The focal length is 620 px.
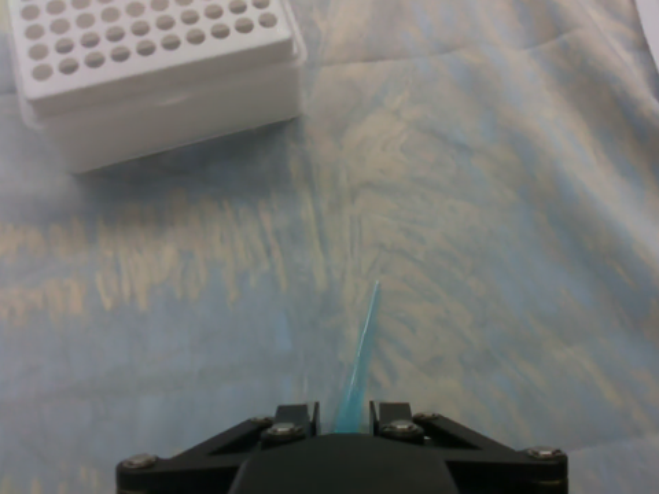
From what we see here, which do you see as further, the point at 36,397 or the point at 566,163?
the point at 566,163

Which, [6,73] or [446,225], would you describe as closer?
[446,225]

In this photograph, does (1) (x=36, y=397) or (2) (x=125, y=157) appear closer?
(1) (x=36, y=397)

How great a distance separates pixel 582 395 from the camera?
10.72 inches

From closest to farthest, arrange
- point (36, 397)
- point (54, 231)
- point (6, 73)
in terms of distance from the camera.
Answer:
point (36, 397) < point (54, 231) < point (6, 73)

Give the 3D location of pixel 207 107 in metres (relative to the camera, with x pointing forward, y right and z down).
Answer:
(0.290, -0.056, -0.065)

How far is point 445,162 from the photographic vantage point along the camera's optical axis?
0.31 m

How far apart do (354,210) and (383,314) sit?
0.176 feet

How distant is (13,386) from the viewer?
0.882 feet

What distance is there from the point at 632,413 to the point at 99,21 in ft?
0.94

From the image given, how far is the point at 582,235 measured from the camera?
29.8cm

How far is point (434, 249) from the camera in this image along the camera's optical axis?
29.5 cm

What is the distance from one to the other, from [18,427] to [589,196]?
0.28 metres

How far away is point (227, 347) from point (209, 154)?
0.10 m

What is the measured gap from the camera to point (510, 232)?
29.9 cm

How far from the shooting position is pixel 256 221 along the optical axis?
11.74 inches

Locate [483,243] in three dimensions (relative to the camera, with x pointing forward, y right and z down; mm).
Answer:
(297, 75, -2)

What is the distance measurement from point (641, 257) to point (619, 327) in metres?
0.04

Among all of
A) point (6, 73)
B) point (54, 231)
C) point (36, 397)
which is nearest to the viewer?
point (36, 397)

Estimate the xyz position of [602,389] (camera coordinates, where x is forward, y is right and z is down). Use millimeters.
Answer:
(273, 121, 63)

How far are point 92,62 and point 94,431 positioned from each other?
15.4 centimetres

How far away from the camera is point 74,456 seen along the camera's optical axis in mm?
260

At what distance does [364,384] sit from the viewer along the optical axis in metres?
0.27
